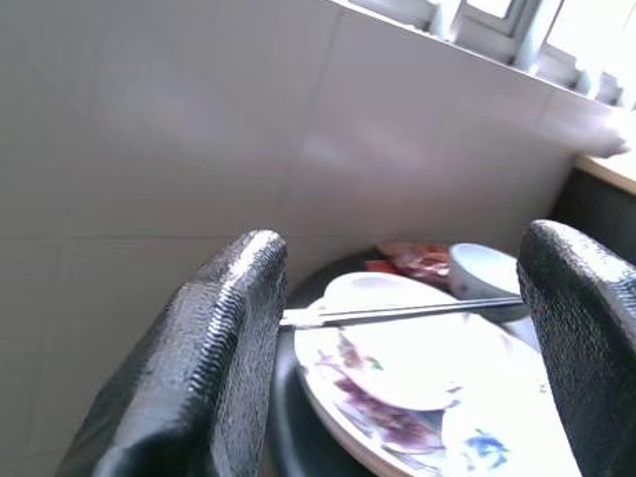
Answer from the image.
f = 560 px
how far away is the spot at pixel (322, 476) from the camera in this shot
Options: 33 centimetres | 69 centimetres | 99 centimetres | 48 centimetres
33 centimetres

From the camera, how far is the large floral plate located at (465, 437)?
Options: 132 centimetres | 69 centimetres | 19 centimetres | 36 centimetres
36 centimetres

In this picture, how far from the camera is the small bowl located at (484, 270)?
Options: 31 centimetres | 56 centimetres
56 centimetres

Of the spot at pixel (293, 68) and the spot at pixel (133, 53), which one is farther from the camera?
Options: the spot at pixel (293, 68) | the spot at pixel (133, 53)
the spot at pixel (293, 68)

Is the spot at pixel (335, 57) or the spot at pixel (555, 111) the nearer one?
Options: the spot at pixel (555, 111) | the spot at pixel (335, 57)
the spot at pixel (335, 57)

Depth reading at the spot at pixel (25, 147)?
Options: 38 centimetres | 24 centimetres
38 centimetres

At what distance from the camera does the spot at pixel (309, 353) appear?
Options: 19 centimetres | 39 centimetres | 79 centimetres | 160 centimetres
39 centimetres

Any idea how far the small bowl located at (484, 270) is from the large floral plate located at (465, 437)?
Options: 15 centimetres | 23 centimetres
23 centimetres

